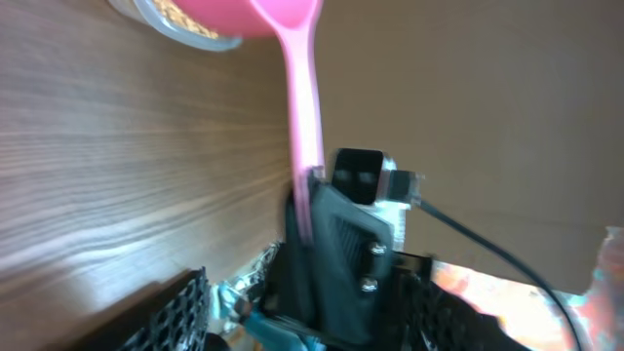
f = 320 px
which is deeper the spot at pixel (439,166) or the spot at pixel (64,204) the spot at pixel (439,166)
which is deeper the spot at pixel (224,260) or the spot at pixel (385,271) the spot at pixel (224,260)
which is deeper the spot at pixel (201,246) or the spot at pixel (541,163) the spot at pixel (541,163)
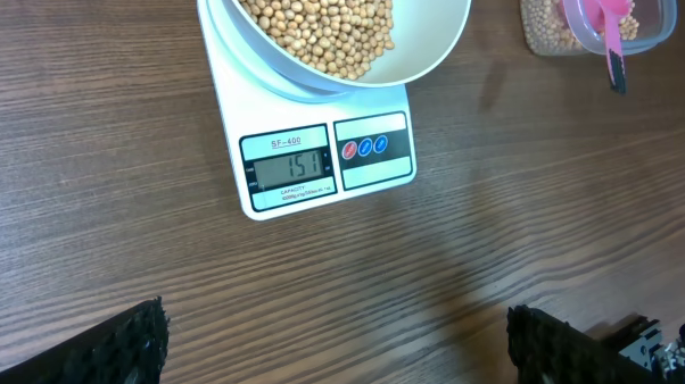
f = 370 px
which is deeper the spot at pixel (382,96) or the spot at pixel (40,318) the spot at pixel (382,96)
